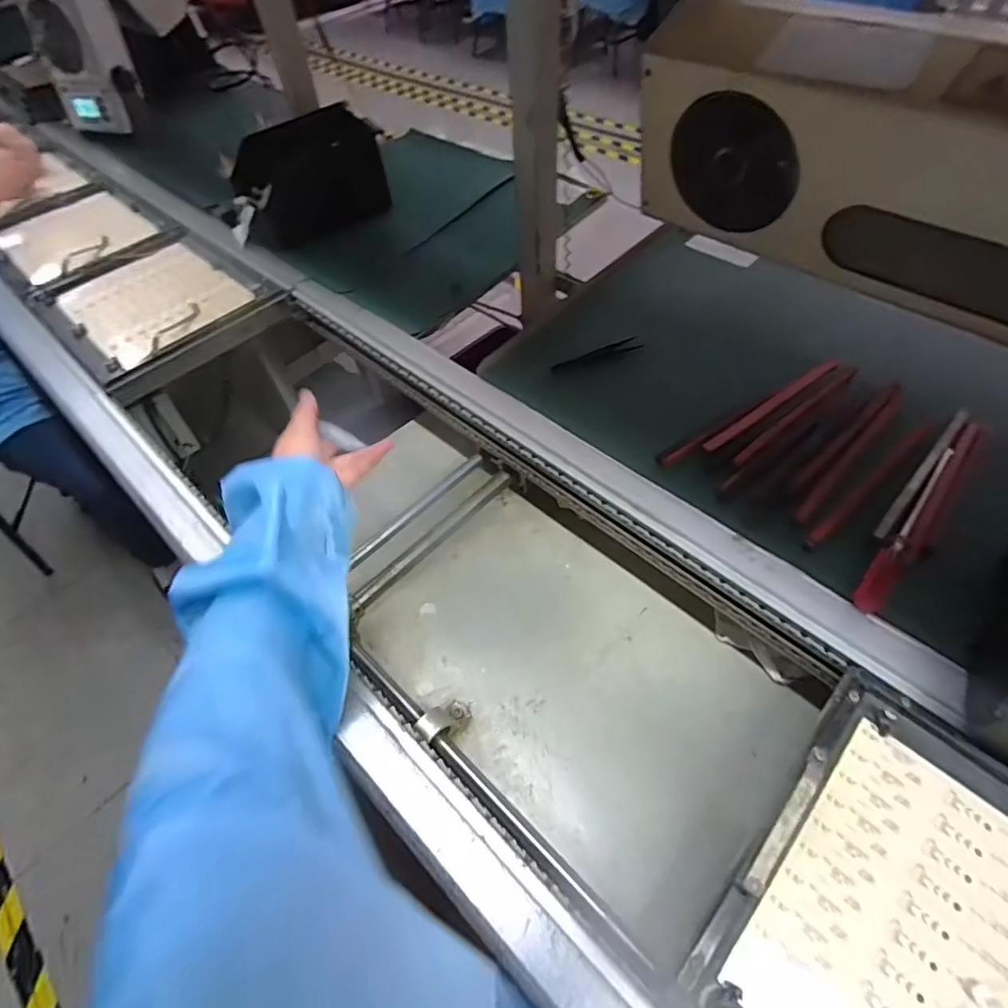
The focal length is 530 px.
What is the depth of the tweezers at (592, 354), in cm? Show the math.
Opposite edges: (550, 371), (638, 341)
True size parallel to the image plane: about 11.8 cm
Apparent size = sqrt((638 - 550)^2 + (371 - 341)^2) = 93 px
Depth = focal length * true size / apparent size = 530 * 11.8 / 93 = 67.2 cm
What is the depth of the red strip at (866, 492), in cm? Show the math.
Opposite edges: (806, 547), (929, 426)
True size parallel to the image plane: about 16.4 cm
Apparent size = sqrt((929 - 806)^2 + (547 - 426)^2) = 173 px
Depth = focal length * true size / apparent size = 530 * 16.4 / 173 = 50.2 cm
